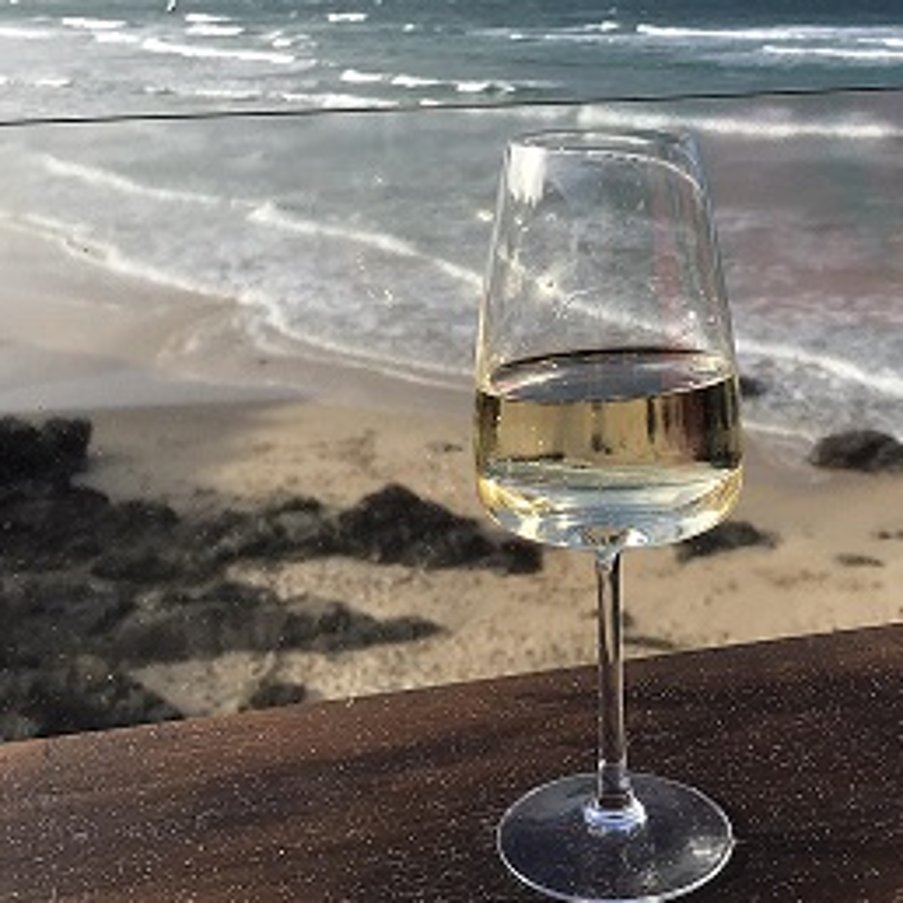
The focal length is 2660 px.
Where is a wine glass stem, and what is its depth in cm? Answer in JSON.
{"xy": [610, 708], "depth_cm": 78.2}
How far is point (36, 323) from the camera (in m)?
1.158
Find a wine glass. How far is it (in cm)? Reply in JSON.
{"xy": [610, 453], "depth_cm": 77.2}
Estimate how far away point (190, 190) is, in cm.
116.1
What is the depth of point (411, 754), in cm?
82.7
